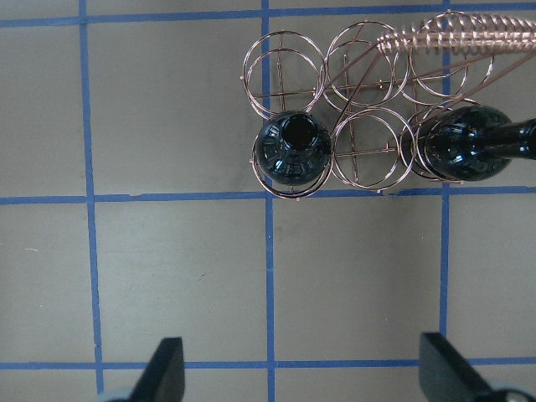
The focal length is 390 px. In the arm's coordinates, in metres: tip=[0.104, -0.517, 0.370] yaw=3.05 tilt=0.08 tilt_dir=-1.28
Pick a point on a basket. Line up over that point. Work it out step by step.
Basket: at (368, 83)
Going straight down, the gripper lands at: (288, 238)
Error right in the image ≈ 0.111 m
Error up in the image ≈ 0.205 m
Image right, in the arm's axes = (cos(yaw), sin(yaw)) = (cos(3.05), sin(3.05)) = (-0.996, 0.091)
Image up, in the arm's axes = (-sin(yaw), cos(yaw)) = (-0.091, -0.996)
Move = error right × image right + error up × image up = 0.111 × (-0.996, 0.091) + 0.205 × (-0.091, -0.996) = (-0.129, -0.194) m
Target = tip + move = (0.104, -0.517) + (-0.129, -0.194) = (-0.025, -0.711) m
Distance to move = √((-0.129)² + (-0.194)²) = 0.233 m
Lined up before moving (within 0.02 m)? 0.233 ≥ 0.02, so no
